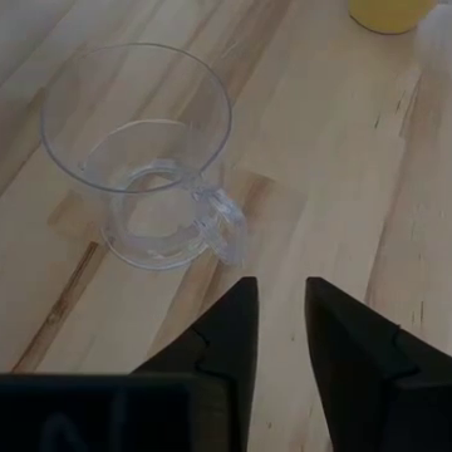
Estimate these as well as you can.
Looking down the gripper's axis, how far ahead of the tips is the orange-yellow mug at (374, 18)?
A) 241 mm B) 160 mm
A
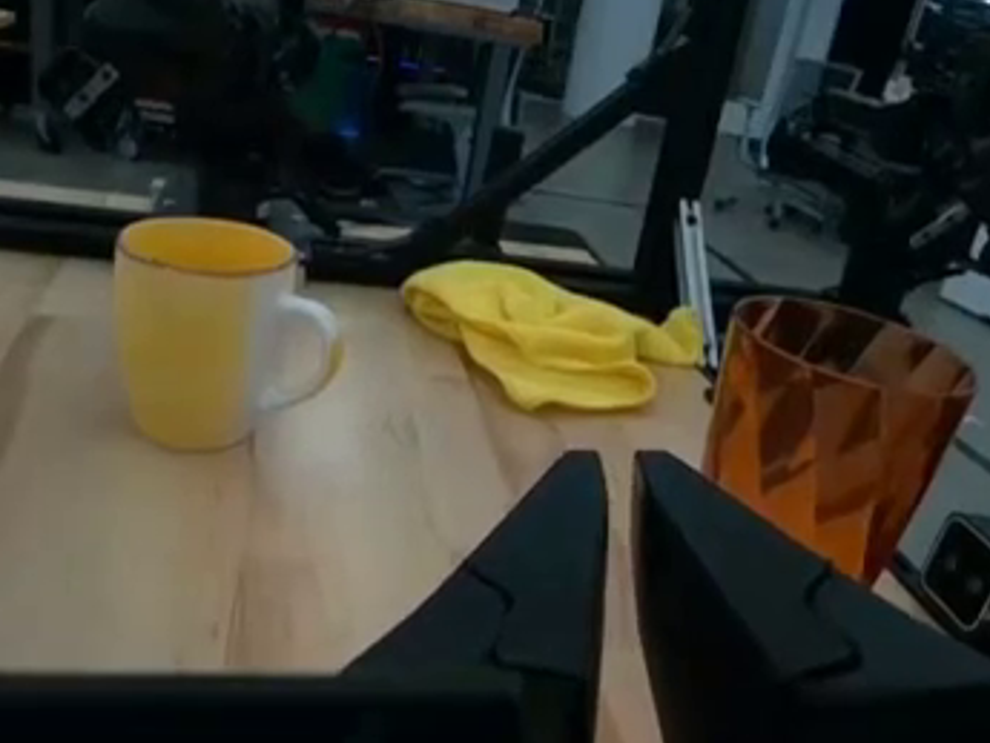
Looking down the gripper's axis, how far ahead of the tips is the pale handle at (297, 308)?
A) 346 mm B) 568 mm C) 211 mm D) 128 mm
A
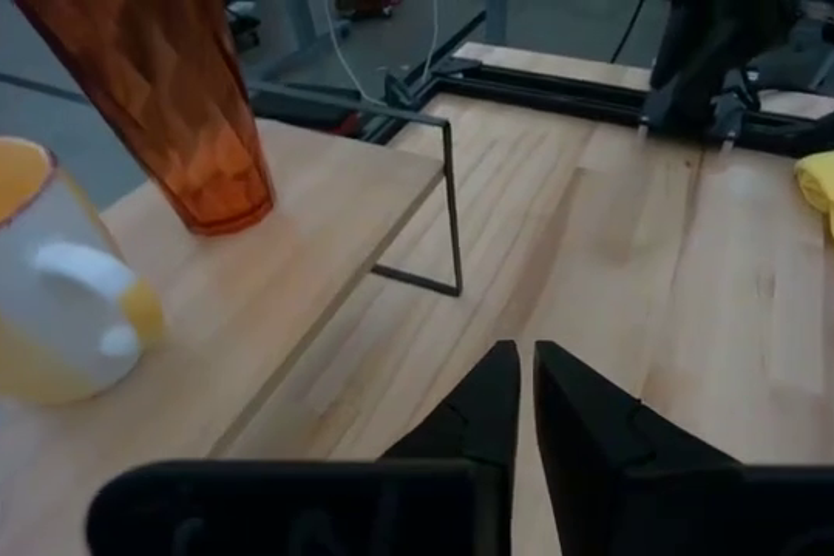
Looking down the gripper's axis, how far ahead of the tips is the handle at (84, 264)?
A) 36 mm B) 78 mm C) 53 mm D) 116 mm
B
